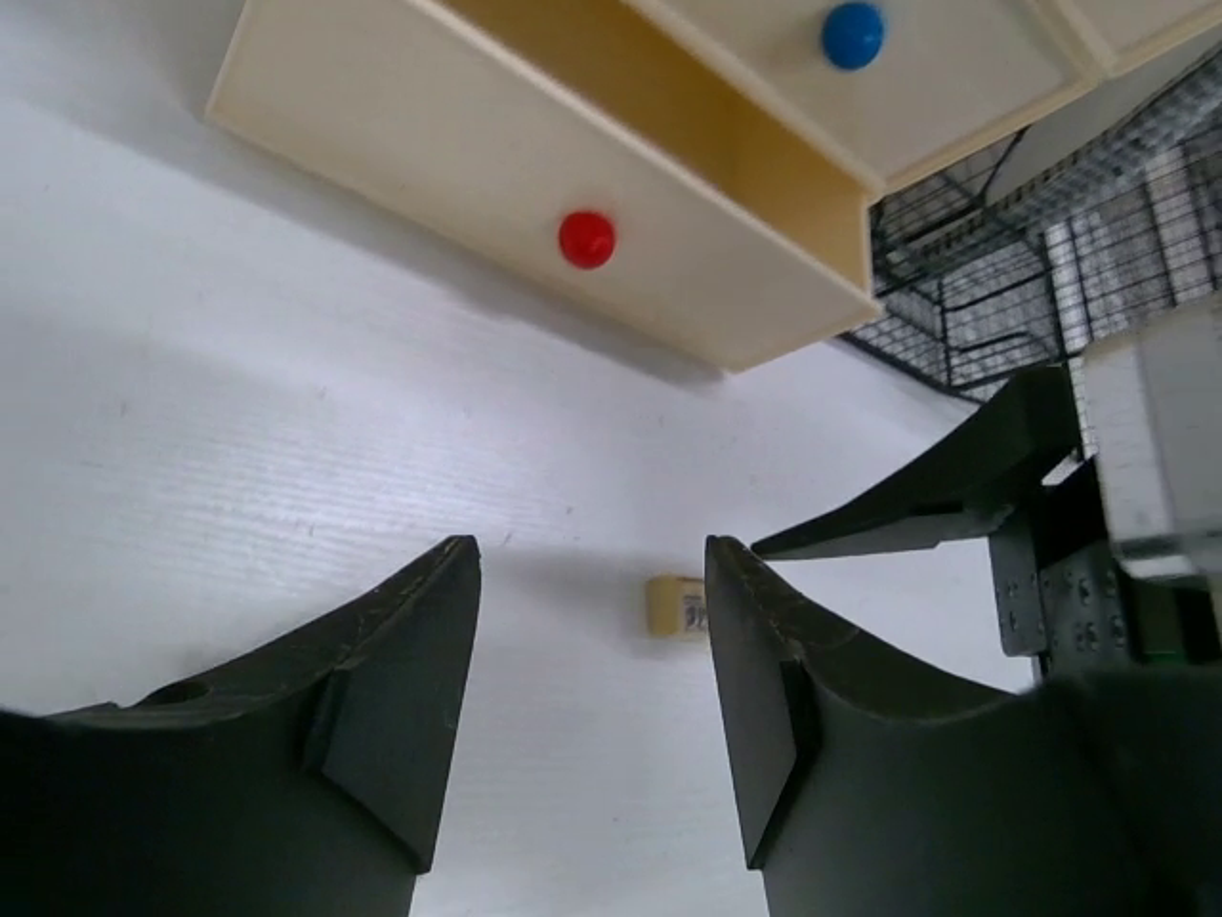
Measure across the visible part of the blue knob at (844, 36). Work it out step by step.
True span ≈ 1.9 cm
Endpoints: (821, 36), (884, 36)
Span in pixels = 884 − 821 = 63 px
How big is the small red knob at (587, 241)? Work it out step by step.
True span ≈ 1.8 cm
Endpoints: (587, 211), (587, 268)
Span in pixels = 268 − 211 = 57 px
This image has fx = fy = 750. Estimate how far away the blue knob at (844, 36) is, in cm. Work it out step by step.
Distance from the camera = focal length × true span ÷ span in pixels = 750 × 1.9 ÷ 63 = 22.6 cm
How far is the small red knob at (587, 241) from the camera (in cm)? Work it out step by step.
Distance from the camera = focal length × true span ÷ span in pixels = 750 × 1.8 ÷ 57 = 23.7 cm
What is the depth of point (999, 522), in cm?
22.7
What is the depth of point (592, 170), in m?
0.221
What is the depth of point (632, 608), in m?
0.278
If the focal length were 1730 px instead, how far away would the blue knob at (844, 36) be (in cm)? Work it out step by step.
Distance from the camera = focal length × true span ÷ span in pixels = 1730 × 1.9 ÷ 63 = 52.2 cm
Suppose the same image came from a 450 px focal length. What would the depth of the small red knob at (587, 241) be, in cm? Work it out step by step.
Distance from the camera = focal length × true span ÷ span in pixels = 450 × 1.8 ÷ 57 = 14.2 cm
